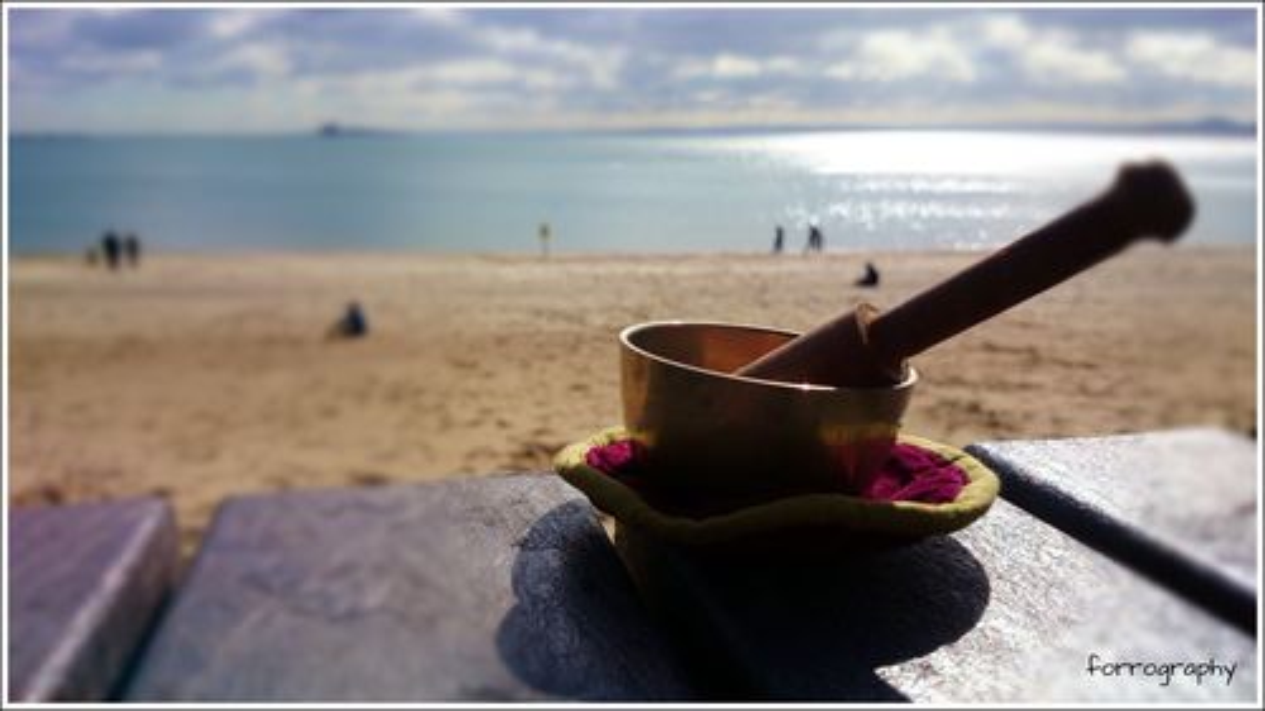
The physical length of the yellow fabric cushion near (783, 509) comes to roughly 14.4 centimeters.
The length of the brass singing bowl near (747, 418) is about 9.3 centimeters.
